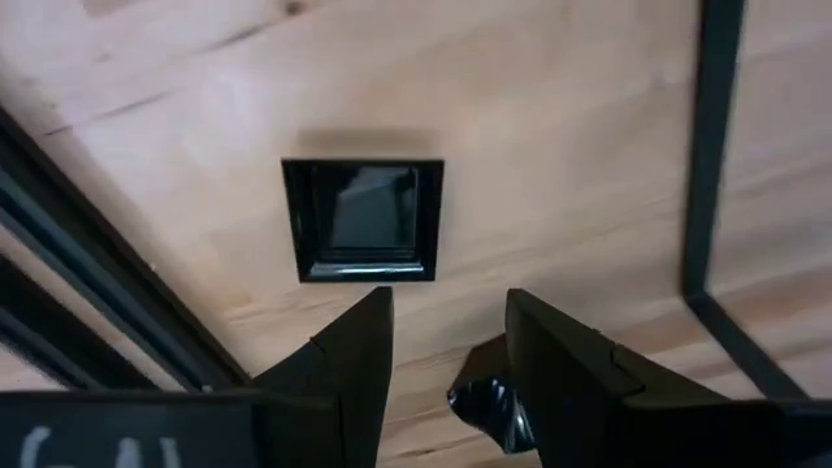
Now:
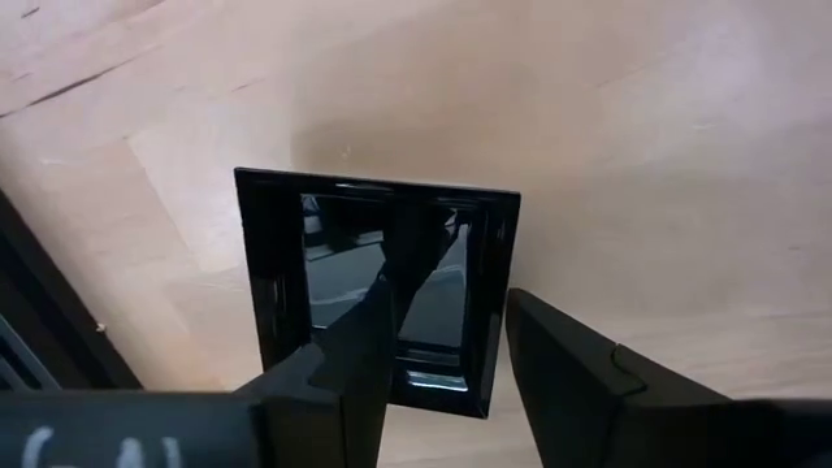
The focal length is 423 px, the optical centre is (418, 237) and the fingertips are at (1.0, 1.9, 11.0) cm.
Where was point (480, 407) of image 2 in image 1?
[431, 276]
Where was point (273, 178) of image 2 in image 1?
[304, 162]
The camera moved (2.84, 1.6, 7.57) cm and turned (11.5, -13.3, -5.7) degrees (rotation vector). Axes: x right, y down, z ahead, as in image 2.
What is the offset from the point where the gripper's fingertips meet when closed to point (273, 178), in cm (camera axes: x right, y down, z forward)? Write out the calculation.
Same point in image 1: (304, 162)
Lens distortion: small
With the camera's turn undone = (304, 162) rotated by (-11.5, 13.3, 5.7) degrees = (409, 243)
Disparity in x = 409 - 273 = 136 px
Pixels from centre = 409 - 418 = -9 px
Depth = (focal length * move right - pixels from centre * move ahead) / disparity = (423 * 2.84 - (-9) * 7.57) / 136 = (1201.32 - (-68.13)) / 136 = 1269.45 / 136 = 9.3 cm
Right of the camera = (x - centre x) * depth / focal length = (273 - 418) * 9.3 / 423 = -3.2 cm
Down from the camera = (y - centre y) * depth / focal length = (178 - 237) * 9.3 / 423 = -1.3 cm
Offset = (right, down, depth) - fingertips = (-3.2, -1.3, 9.3) - (1.0, 1.9, 11.0) = (-4.2, -3.2, -1.7) cm
Would the fingertips close on that exact spot? no
